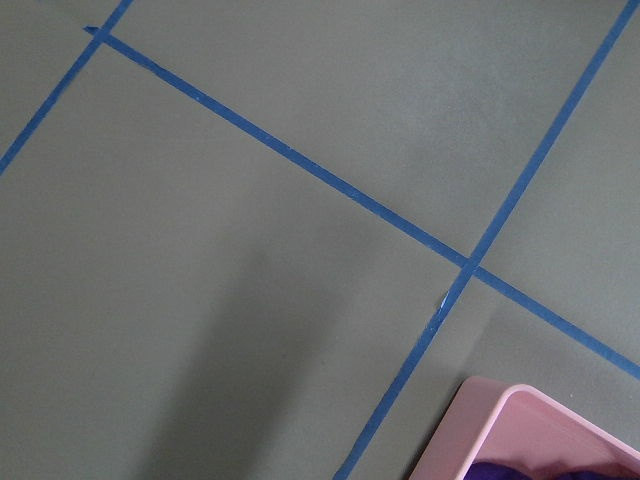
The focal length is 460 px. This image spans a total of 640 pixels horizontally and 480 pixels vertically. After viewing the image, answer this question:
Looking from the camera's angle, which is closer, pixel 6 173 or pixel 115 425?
pixel 115 425

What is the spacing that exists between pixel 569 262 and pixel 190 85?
37.5cm

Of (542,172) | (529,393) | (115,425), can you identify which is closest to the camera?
(529,393)

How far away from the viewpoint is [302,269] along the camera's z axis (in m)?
0.41

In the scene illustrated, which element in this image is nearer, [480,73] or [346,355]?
[346,355]

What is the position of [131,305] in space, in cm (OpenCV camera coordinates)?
(-16.5, 5.8, 40.2)

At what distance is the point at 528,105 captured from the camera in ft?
1.38

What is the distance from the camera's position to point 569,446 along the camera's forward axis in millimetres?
380

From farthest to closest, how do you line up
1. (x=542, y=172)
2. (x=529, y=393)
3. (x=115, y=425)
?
1. (x=542, y=172)
2. (x=115, y=425)
3. (x=529, y=393)

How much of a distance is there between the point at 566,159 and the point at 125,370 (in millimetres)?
429

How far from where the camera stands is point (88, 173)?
1.370 ft

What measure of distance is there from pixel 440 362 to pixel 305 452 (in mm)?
136

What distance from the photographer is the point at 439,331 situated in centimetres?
39.6

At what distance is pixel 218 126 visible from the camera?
422 mm

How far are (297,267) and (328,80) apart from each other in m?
0.17

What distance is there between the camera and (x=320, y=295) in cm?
40.2

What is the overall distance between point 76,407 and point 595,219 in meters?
0.48

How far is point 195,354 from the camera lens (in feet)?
1.30

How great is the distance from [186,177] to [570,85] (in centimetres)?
36.0

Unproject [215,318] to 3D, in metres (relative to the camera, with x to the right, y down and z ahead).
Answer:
(-0.091, 0.069, 0.400)

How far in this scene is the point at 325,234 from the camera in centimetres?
40.8

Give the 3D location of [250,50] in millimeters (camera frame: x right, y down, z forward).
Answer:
(-66, -176, 432)

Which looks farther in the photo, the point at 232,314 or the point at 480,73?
the point at 480,73
